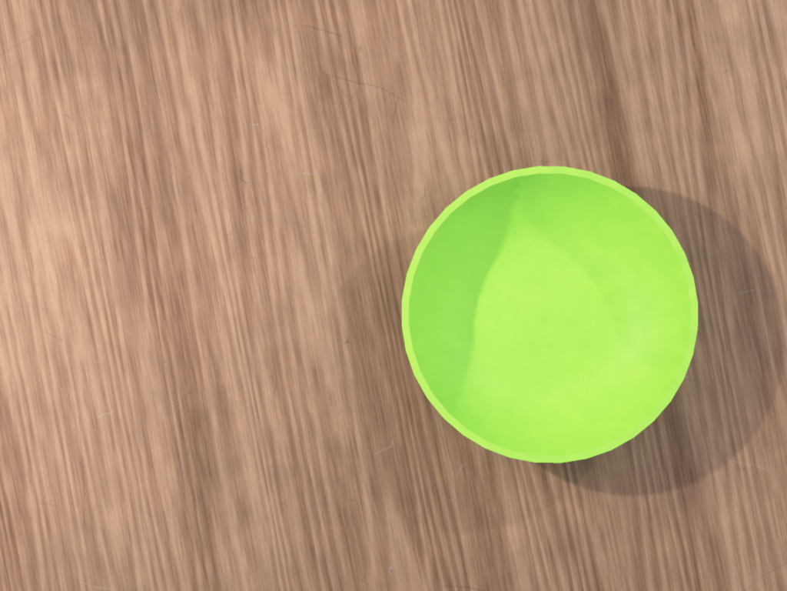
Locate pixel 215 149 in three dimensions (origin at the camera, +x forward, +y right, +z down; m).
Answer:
(0.799, -0.080, -0.065)

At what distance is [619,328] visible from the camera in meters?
0.793

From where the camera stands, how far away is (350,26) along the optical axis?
801 mm

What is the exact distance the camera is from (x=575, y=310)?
2.601 ft

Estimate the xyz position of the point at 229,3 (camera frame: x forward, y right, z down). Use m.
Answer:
(0.802, -0.074, -0.131)

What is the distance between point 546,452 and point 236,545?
0.144 meters

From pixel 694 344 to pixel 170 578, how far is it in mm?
252

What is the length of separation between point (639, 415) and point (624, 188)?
98 mm

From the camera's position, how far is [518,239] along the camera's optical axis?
0.793m

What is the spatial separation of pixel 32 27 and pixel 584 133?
0.826 ft

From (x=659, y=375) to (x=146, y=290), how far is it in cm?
23.0

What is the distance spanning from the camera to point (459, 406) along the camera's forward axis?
0.774m

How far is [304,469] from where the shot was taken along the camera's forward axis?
794 millimetres

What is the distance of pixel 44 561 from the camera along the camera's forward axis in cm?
79.3

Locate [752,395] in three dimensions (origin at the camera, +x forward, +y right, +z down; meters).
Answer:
(0.796, 0.160, 0.045)

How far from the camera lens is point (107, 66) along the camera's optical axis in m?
0.801

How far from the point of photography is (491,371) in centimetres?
79.2

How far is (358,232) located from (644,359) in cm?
13.8
